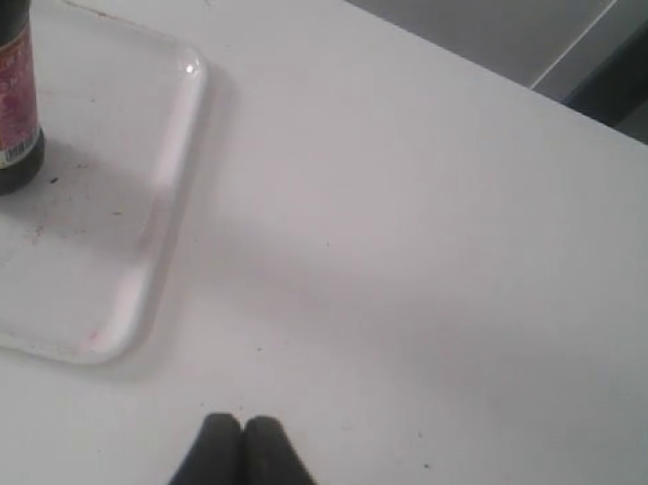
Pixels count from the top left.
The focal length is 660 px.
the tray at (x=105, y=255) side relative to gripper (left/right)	left
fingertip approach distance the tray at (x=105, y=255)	312 mm
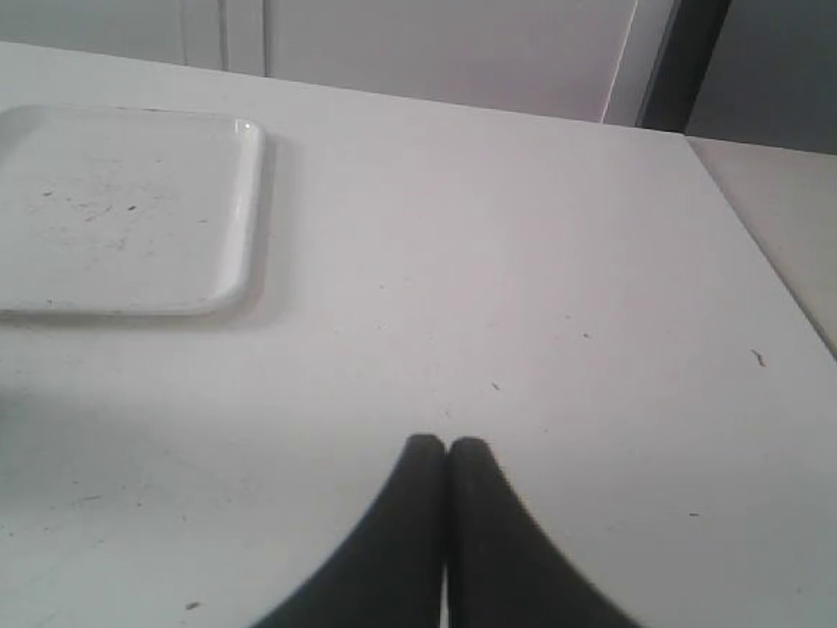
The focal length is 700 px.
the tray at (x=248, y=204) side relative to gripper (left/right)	left
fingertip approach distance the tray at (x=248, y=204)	391 mm
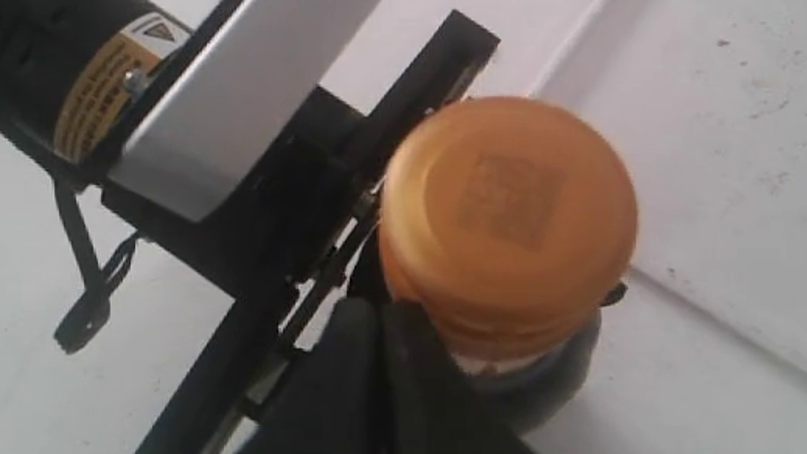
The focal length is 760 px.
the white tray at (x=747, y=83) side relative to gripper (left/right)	right
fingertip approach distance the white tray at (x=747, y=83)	280 mm
